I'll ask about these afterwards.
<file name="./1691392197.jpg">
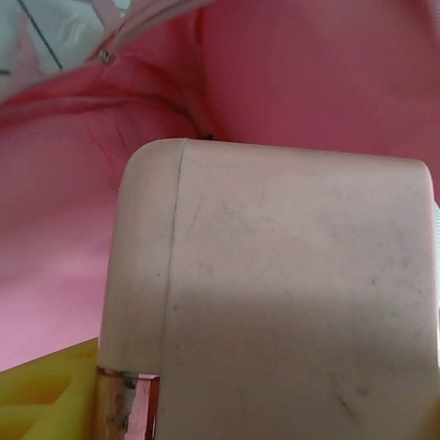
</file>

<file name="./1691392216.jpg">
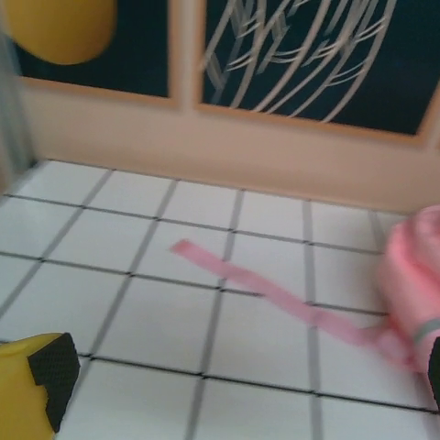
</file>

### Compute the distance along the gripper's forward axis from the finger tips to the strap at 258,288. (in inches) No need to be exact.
approximately 10 in

